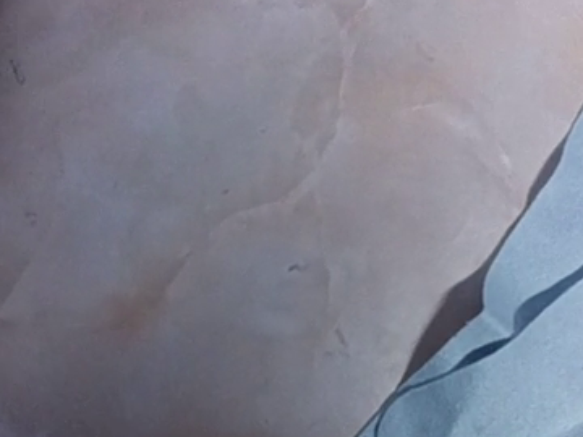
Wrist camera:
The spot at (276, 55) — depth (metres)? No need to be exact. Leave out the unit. 0.10
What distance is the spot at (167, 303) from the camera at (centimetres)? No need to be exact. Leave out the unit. 10
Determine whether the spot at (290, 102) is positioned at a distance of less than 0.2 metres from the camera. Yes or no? yes
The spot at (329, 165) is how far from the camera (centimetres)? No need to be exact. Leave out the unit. 10
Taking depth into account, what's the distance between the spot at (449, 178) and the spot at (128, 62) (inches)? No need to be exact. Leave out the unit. 2
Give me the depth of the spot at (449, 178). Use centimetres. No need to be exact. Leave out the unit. 10
